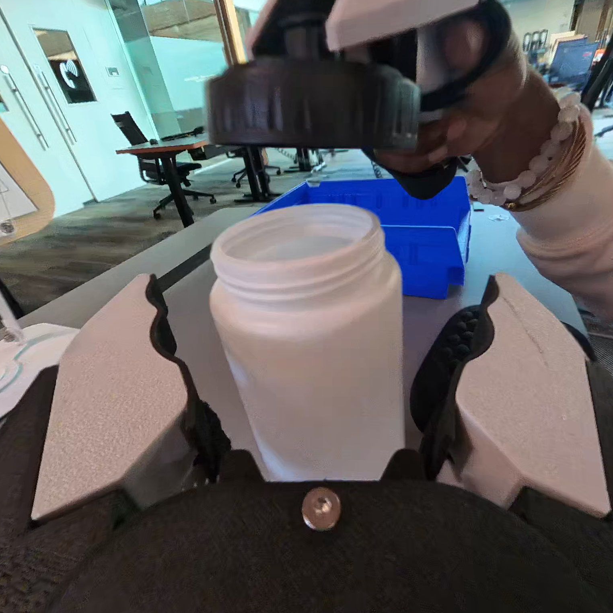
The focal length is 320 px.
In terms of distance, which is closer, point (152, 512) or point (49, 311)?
point (152, 512)

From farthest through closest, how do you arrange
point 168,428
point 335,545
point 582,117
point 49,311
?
1. point 49,311
2. point 582,117
3. point 168,428
4. point 335,545

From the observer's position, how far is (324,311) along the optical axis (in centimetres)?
10.6

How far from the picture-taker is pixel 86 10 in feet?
13.47

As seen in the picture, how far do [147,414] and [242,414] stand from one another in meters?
0.25

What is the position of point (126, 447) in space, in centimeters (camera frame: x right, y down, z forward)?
(-3.4, 2.6, 6.6)

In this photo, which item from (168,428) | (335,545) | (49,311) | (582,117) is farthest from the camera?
(49,311)

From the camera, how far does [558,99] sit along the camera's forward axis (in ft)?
0.60

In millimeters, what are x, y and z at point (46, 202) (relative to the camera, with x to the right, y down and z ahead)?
(-319, -132, 411)

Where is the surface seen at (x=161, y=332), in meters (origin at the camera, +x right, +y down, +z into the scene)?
(-0.040, 0.007, 0.095)

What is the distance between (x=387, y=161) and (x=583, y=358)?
0.461 ft

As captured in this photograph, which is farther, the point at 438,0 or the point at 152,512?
the point at 438,0

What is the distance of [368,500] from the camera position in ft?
0.17

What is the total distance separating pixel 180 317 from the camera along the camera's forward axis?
465 mm

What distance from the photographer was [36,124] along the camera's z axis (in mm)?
3872

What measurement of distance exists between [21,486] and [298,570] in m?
0.05

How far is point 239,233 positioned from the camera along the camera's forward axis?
12.4 centimetres

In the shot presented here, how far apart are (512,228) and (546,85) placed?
400mm

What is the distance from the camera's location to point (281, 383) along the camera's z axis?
122 millimetres

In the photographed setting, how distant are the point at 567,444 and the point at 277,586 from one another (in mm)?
56

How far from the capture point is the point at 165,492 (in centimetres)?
7.0

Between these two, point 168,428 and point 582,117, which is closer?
point 168,428
